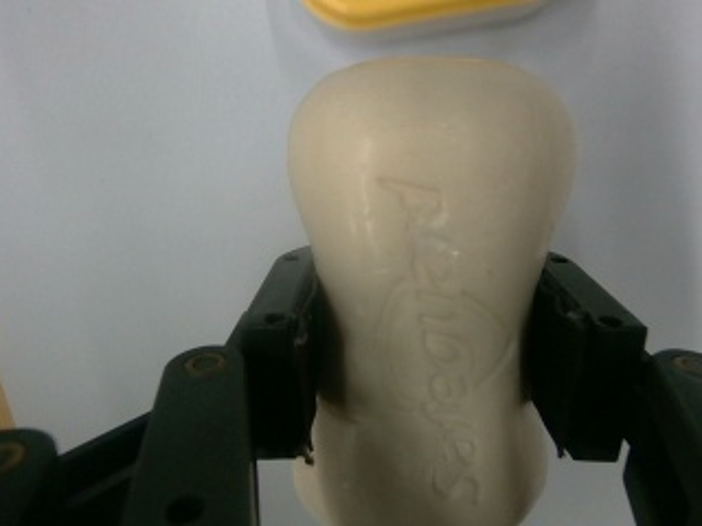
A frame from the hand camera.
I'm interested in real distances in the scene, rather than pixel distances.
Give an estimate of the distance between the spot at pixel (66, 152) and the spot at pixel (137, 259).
~2.0 in

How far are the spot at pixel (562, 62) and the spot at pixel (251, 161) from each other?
~5.0 in

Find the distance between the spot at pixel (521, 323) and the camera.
~2.9 in

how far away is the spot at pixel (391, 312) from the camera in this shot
~2.7 in

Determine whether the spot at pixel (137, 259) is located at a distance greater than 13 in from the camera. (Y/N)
N

